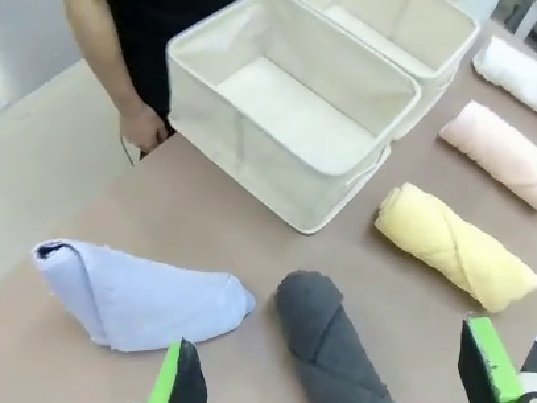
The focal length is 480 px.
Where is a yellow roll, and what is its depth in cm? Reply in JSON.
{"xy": [414, 218], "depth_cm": 59.8}
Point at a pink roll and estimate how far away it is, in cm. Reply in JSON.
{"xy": [479, 132], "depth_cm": 70.0}
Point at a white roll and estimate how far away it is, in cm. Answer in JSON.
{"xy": [508, 68], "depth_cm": 80.1}
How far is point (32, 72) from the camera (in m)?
1.800
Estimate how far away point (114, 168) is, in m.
1.641
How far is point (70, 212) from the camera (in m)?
1.533
